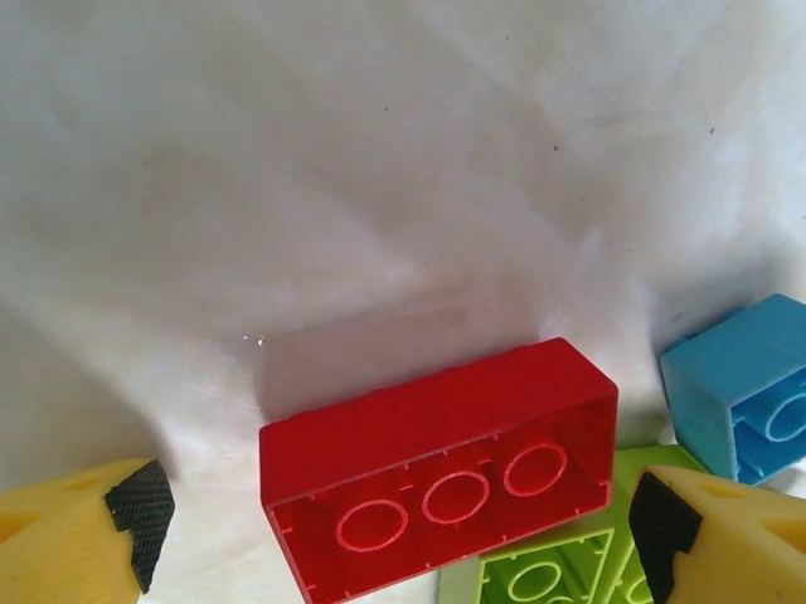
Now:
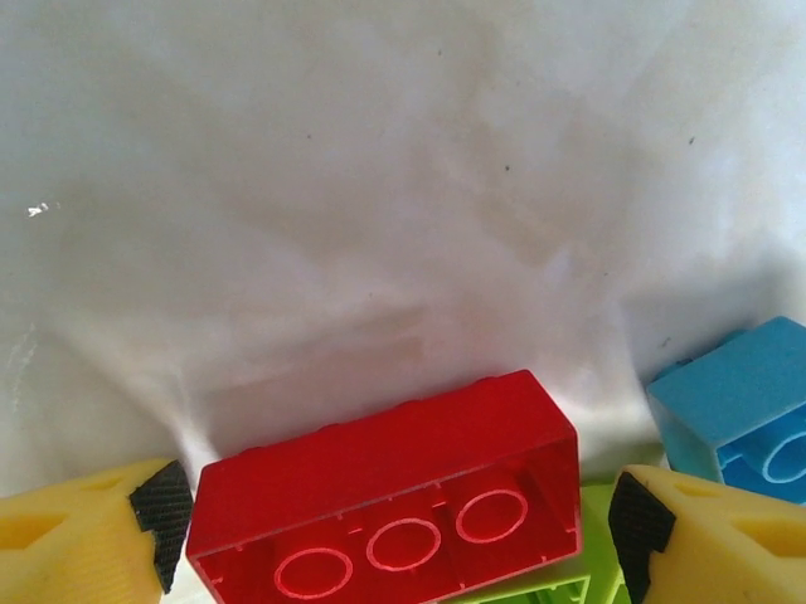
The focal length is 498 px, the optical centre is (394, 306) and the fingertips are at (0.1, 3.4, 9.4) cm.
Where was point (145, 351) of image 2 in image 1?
[213, 315]
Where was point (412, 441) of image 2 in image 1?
[463, 400]
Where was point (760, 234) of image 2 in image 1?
[762, 219]
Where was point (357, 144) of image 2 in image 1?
[427, 118]
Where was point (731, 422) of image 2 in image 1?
[741, 383]
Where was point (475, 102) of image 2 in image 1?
[533, 85]
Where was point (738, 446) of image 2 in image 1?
[743, 408]
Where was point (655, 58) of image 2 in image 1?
[689, 54]
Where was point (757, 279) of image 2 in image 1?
[756, 261]
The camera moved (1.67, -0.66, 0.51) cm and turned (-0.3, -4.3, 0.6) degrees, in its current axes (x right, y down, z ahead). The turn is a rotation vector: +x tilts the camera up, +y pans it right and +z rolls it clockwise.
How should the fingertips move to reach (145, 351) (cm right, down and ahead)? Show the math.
In image 1: (213, 315)
Lens distortion: small
With the camera's turn undone = (213, 315) rotated by (0.3, 4.3, -0.6) degrees = (254, 314)
Disparity in x = 254 - 145 = 109 px
Pixels from centre = 254 - 394 = -140 px
Depth = (focal length · move right - pixels from centre · move ahead) / disparity = (498 · 1.67 - (-140) · 0.51) / 109 = (831.66 - (-71.4)) / 109 = 903.06 / 109 = 8.3 cm
Right of the camera = (x - centre x) · depth / focal length = (145 - 394) · 8.3 / 498 = -4.2 cm
Down from the camera = (y - centre y) · depth / focal length = (351 - 306) · 8.3 / 498 = 0.8 cm
Offset = (right, down, depth) - fingertips = (-4.2, 0.8, 8.3) - (0.1, 3.4, 9.4) = (-4.3, -2.6, -1.1) cm
Between the fingers? no
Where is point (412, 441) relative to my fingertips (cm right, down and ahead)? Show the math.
In image 1: (463, 400)
Lens distortion: small
With the camera's turn undone = (463, 400) rotated by (0.3, 4.3, -0.6) degrees = (502, 398)
Disparity in x = 502 - 412 = 90 px
Pixels from centre = 502 - 394 = 108 px
Depth = (focal length · move right - pixels from centre · move ahead) / disparity = (498 · 1.67 - 108 · 0.51) / 90 = (831.66 - 55.08) / 90 = 776.58 / 90 = 8.6 cm
Right of the camera = (x - centre x) · depth / focal length = (412 - 394) · 8.6 / 498 = 0.3 cm
Down from the camera = (y - centre y) · depth / focal length = (441 - 306) · 8.6 / 498 = 2.3 cm
Offset = (right, down, depth) - fingertips = (0.3, 2.3, 8.6) - (0.1, 3.4, 9.4) = (0.2, -1.1, -0.8) cm
Between the fingers? maybe
